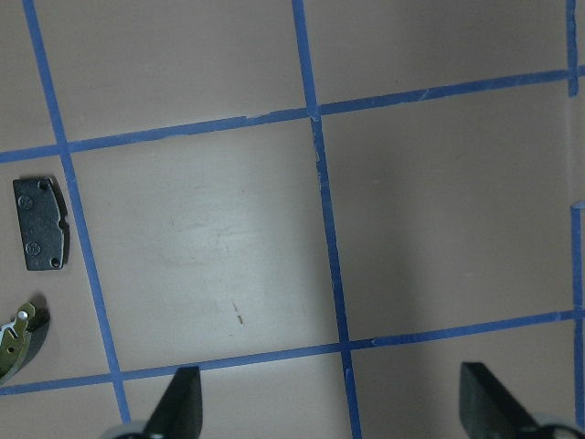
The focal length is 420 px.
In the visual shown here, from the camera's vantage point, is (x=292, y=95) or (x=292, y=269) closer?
(x=292, y=95)

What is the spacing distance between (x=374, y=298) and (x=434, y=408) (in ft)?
0.464

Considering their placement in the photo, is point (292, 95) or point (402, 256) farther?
point (402, 256)

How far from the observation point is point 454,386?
0.449m

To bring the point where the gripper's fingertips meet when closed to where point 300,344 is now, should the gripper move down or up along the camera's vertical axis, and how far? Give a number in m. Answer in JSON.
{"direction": "down", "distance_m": 0.070}

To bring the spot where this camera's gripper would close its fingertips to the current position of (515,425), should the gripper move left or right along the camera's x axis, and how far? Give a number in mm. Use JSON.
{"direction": "right", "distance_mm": 45}

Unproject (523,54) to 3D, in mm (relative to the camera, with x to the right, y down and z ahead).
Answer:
(210, -153, 389)

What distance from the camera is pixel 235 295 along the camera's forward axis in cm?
43.0

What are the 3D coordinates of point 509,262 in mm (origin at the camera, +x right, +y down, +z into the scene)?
(215, 41, 424)

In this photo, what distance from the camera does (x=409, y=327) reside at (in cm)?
43.7

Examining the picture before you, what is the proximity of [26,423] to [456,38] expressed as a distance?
1.925 ft

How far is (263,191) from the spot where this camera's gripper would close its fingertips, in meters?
0.269

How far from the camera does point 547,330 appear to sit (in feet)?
1.435

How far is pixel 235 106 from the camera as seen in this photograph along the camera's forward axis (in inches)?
15.63

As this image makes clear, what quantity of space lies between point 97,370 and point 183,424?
379 mm

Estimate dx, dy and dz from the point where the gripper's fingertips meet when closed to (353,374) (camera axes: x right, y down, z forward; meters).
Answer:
(0.049, 0.104, 0.286)

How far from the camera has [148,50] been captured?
388 millimetres

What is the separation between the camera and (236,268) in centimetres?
42.5

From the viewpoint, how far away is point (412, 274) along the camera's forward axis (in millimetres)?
427

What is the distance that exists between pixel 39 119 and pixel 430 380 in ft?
1.539

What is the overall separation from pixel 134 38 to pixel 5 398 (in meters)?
0.396

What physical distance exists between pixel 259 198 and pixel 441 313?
220 millimetres

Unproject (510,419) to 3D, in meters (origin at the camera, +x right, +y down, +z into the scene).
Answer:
(0.056, 0.052, 0.111)

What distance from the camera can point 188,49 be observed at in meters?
0.388
